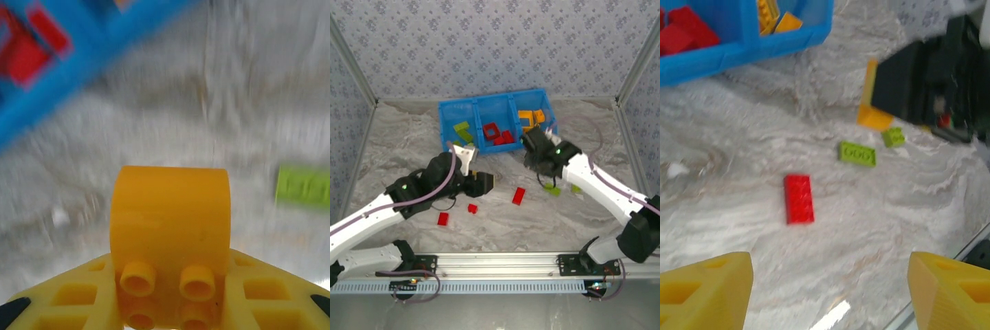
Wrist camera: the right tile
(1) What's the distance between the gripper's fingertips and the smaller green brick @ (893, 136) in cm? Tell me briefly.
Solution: About 40.1 cm straight-line.
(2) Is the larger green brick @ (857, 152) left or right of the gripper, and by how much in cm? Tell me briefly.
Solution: From here, 4.5 cm to the right.
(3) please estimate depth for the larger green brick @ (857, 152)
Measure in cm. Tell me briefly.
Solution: Looks like 43.2 cm.
